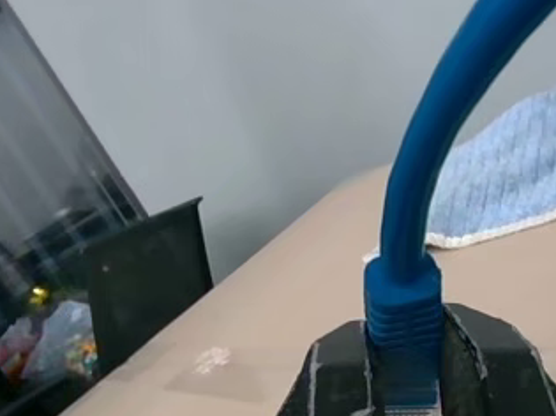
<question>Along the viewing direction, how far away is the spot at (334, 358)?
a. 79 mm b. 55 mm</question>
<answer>a.</answer>
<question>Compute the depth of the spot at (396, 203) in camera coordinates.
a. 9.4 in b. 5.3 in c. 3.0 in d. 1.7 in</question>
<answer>c.</answer>
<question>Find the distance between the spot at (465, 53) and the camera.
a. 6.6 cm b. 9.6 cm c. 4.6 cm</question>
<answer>a.</answer>
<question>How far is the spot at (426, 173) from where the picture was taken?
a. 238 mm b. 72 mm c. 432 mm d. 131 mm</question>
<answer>b.</answer>
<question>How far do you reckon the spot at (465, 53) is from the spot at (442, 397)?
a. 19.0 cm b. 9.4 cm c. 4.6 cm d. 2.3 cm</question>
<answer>c.</answer>
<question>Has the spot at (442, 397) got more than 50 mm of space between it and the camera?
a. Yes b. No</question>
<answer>a.</answer>
